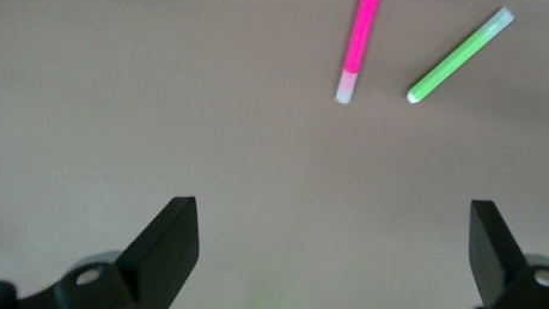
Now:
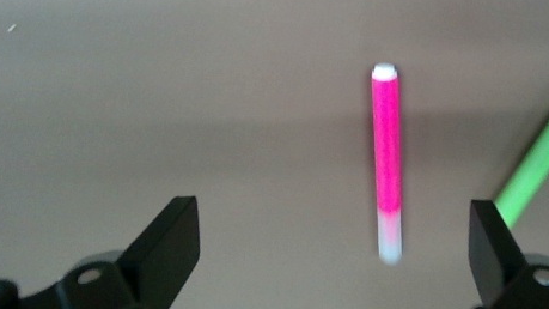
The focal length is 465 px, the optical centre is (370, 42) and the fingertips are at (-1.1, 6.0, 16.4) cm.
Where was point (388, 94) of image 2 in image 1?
out of view
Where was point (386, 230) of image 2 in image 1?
[345, 83]
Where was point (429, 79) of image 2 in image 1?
out of view
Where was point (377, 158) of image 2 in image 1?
[353, 36]
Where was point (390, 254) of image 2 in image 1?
[343, 99]
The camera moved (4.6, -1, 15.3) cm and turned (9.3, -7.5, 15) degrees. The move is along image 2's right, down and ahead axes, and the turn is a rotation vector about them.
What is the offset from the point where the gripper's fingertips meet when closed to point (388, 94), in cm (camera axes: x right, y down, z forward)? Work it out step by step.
In image 1: out of view, so can't triangulate
Depth by eye ≈ 27.6 cm
Right of the camera = (x − centre x) × depth / focal length = (388 − 370) × 27.6 / 465 = 1.1 cm
Down from the camera = (y − centre y) × depth / focal length = (94 − 42) × 27.6 / 465 = 3.1 cm
From the fingertips = (right, down, depth) − fingertips = (1.1, 3.1, 27.6) − (-1.1, 6.0, 16.4) = (2.2, -2.9, 11.2) cm
Between the fingers? no
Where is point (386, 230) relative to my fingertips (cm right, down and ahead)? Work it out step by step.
In image 1: (345, 83)
Lens distortion: small
Corrected for the turn = (345, 83) rotated by (-9.3, 7.5, -15) degrees = (427, 158)
Disparity in y = 158 − 230 = -72 px
Pixels from centre = 158 − 42 = 116 px
Depth = (focal length × move down − pixels from centre × move ahead) / disparity = (465 × (-1) − 116 × 15.3) / (-72) = (-465 − 1774.8) / (-72) = -2239.8 / (-72) = 31.1 cm
Right of the camera = (x − centre x) × depth / focal length = (386 − 370) × 31.1 / 465 = 1.1 cm
Down from the camera = (y − centre y) × depth / focal length = (230 − 42) × 31.1 / 465 = 12.6 cm
From the fingertips = (right, down, depth) − fingertips = (1.1, 12.6, 31.1) − (-1.1, 6.0, 16.4) = (2.2, 6.6, 14.7) cm
Between the fingers? no
